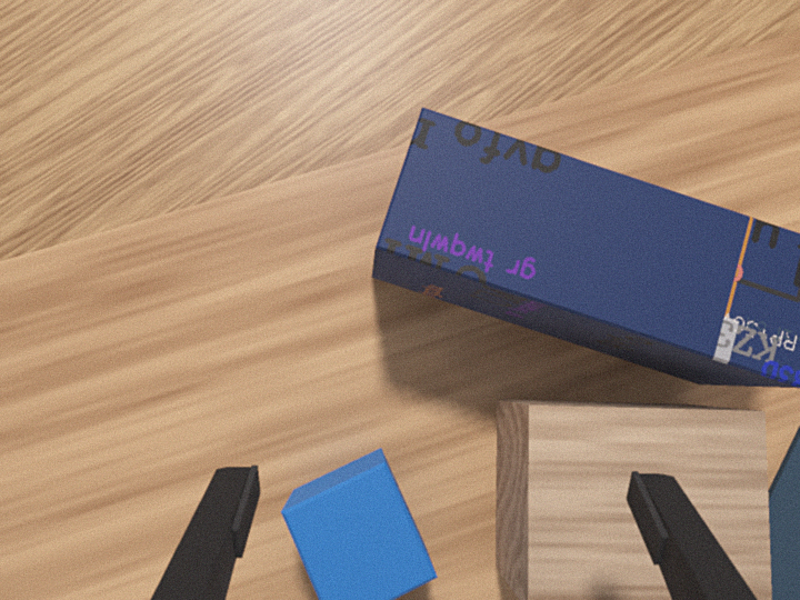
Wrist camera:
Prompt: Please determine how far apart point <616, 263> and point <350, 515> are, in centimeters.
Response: 10

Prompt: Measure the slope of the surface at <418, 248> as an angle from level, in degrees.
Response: 0

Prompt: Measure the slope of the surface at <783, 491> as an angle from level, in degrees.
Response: 0

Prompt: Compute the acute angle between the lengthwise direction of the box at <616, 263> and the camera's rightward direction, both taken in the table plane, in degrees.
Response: 18

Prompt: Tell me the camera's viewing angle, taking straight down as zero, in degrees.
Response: 7

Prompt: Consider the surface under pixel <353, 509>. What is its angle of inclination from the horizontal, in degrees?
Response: 0

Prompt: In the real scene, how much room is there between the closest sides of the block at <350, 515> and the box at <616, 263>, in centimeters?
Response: 6

